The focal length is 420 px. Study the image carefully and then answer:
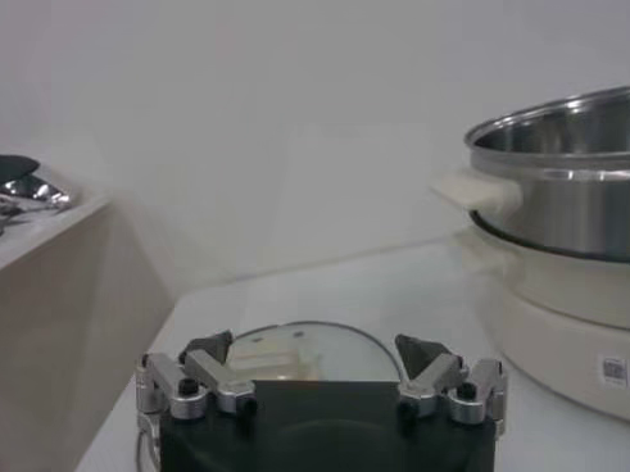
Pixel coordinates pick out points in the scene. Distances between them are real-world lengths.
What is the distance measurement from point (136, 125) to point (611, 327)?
2.181ft

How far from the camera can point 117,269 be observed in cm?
75.3

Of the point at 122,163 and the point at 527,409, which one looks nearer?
the point at 527,409

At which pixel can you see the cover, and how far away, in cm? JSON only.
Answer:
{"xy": [304, 353], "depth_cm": 51.2}

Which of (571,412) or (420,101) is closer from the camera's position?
(571,412)

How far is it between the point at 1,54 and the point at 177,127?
29.4cm

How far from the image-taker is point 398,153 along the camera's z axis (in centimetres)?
68.1

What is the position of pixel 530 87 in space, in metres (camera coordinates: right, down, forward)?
(0.325, -0.223, 0.645)

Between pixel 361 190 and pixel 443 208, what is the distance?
141 millimetres

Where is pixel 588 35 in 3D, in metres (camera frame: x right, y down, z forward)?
(0.394, -0.290, 0.620)

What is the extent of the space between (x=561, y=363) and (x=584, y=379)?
0.063 ft

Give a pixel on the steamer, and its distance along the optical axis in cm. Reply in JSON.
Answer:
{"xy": [606, 243], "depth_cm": 29.4}

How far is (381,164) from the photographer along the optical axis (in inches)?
27.02

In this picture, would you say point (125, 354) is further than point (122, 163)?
Yes

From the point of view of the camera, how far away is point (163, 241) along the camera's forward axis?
733 millimetres

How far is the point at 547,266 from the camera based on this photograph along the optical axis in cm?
33.4

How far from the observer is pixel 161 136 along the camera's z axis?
26.55 inches

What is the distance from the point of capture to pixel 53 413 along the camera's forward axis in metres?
0.862

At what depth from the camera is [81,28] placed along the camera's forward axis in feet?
2.050
